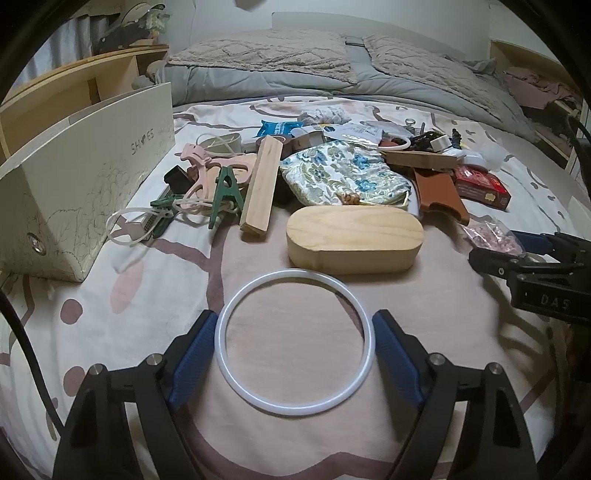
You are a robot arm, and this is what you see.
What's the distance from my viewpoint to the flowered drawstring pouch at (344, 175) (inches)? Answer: It's 7.3 inches away.
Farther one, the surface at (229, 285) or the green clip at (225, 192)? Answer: The green clip at (225, 192) is deeper.
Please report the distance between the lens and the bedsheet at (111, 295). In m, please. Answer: The depth is 0.121 metres.
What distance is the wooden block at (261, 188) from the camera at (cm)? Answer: I'd say 16.3 centimetres.
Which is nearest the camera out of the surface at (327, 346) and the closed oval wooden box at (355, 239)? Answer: Closer: the surface at (327, 346)
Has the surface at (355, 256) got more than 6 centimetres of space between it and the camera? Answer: Yes.
